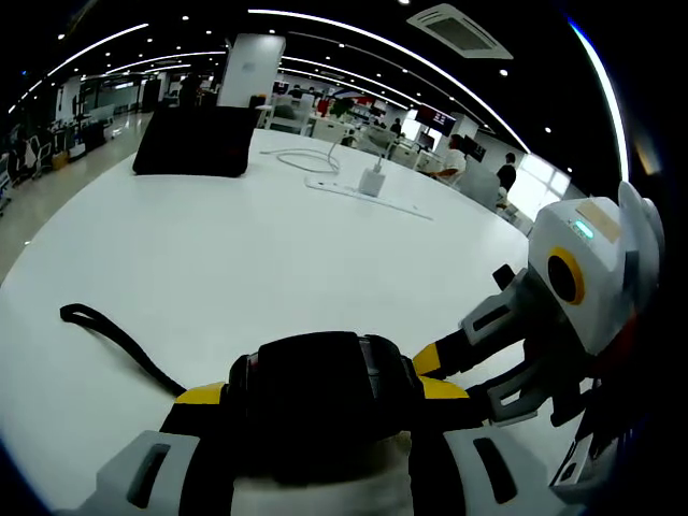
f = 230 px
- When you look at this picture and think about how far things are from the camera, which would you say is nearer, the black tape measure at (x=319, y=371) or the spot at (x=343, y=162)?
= black tape measure at (x=319, y=371)
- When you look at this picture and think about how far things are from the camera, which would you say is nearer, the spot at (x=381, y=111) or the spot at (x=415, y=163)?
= spot at (x=415, y=163)
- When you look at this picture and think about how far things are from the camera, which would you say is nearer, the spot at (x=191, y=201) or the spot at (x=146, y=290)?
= spot at (x=146, y=290)
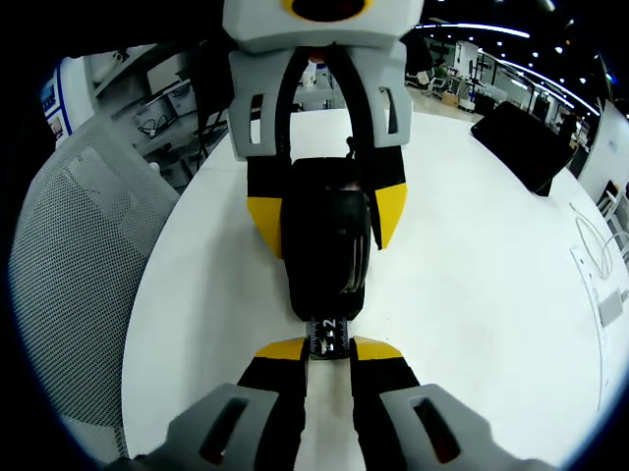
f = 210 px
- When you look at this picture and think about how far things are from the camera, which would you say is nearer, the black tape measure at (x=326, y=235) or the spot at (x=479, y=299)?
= black tape measure at (x=326, y=235)
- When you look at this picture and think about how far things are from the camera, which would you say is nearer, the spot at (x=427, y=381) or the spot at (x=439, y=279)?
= spot at (x=427, y=381)
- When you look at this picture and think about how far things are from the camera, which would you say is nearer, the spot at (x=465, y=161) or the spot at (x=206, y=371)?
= spot at (x=206, y=371)
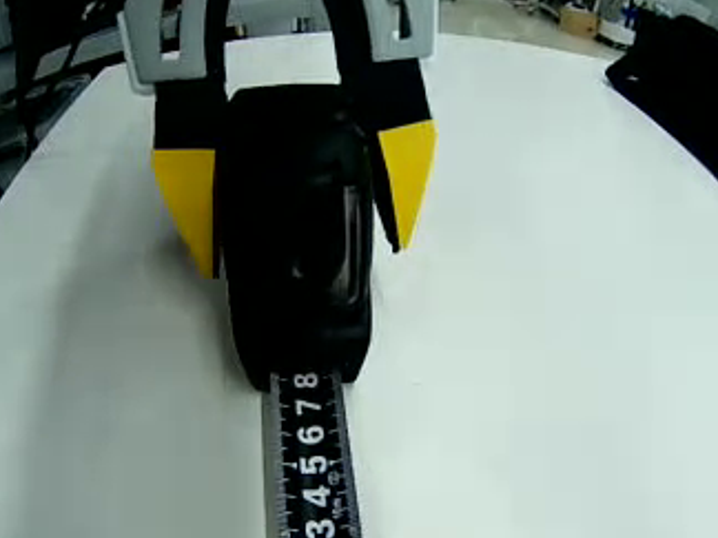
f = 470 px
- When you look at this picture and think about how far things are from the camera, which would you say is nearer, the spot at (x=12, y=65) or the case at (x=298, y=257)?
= case at (x=298, y=257)
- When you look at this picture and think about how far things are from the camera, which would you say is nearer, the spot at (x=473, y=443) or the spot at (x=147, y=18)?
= spot at (x=147, y=18)
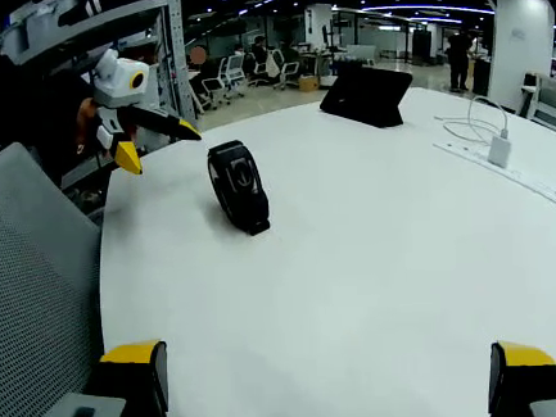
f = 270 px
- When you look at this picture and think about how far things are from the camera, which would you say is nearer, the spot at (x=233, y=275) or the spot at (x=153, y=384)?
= spot at (x=153, y=384)
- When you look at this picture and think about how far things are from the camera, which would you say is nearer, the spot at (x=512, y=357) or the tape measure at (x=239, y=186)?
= spot at (x=512, y=357)
